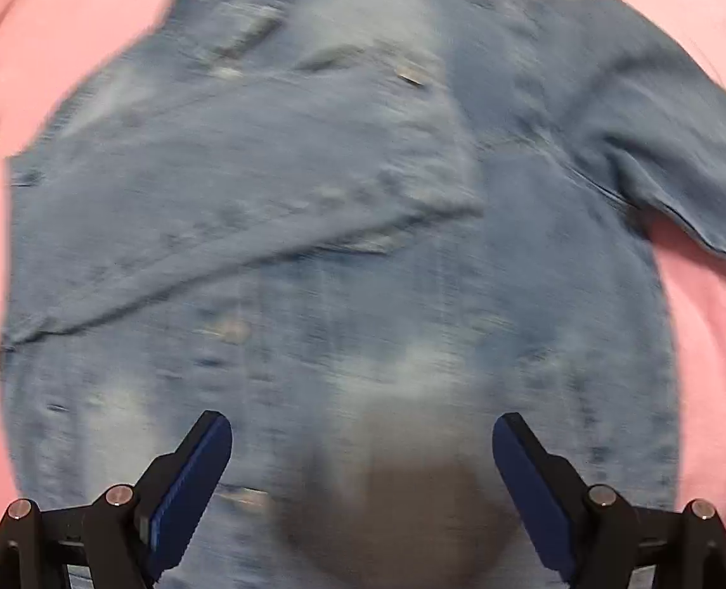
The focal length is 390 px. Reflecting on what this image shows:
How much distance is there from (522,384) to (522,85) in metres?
0.228

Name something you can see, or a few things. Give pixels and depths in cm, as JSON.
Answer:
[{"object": "blue denim jacket", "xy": [322, 285], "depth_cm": 25.1}]

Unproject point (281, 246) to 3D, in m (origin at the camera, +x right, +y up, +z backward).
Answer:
(-0.055, 0.033, -0.256)

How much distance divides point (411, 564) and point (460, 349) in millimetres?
146

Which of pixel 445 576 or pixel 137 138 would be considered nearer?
pixel 445 576

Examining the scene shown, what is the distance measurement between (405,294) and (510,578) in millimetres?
208

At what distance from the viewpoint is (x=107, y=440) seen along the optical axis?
0.819ft

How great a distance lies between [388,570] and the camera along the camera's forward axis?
208 millimetres

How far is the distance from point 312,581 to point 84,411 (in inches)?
9.06

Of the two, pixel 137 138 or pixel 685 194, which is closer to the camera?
pixel 685 194

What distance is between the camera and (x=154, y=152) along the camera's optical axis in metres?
0.284

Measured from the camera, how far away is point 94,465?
0.811 feet

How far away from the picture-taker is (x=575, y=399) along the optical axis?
0.707 ft

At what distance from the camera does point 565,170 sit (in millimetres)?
244

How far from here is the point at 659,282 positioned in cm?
22.2

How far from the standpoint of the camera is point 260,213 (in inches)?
10.27

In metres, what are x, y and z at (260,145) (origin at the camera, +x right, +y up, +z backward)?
(-0.077, 0.112, -0.271)
